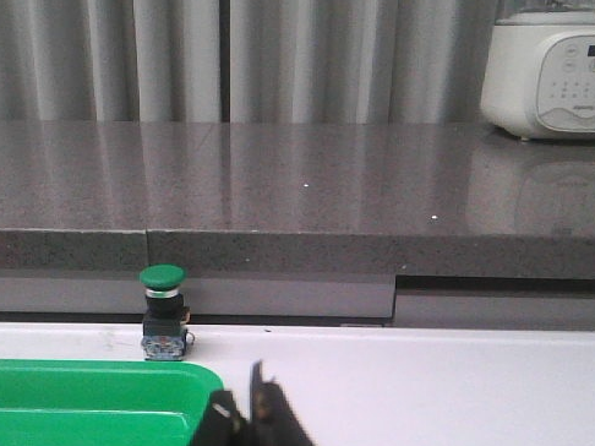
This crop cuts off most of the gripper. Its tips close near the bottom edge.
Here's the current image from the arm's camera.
The approach depth from the fingertips to the green button at (163, 311) is about 352 millimeters.
The left/right displacement of the green tray at (20, 442) relative to the tool tip is 149 millimeters to the left.
The lateral move that lines the hand up with the green button at (163, 311) is 65 millimeters to the left.
For the fingers to point right at the green tray at (20, 442), the wrist-cam view says move down.
Along the tool axis, the green tray at (20, 442) sits beyond the tool tip by 240 millimeters.
